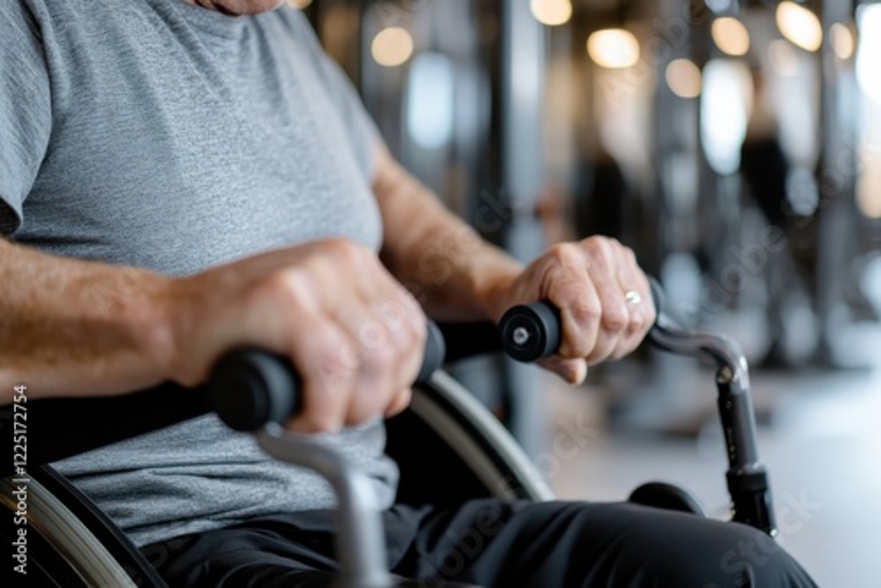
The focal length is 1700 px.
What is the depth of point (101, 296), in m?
0.923
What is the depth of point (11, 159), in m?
1.028
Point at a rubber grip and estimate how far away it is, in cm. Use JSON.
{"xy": [277, 384], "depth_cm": 84.5}
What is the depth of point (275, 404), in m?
0.844
